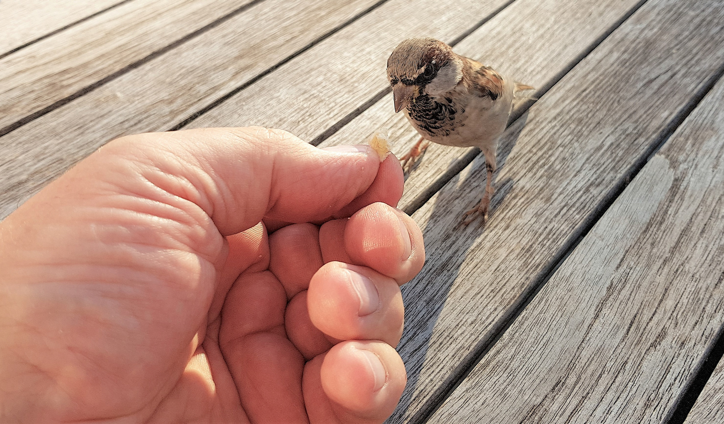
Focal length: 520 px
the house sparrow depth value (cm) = 27.7
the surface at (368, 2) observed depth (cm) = 33.4
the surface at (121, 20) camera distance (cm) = 31.9
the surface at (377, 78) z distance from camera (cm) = 29.5
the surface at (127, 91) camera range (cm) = 28.2
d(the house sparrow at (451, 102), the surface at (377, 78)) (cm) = 4.7
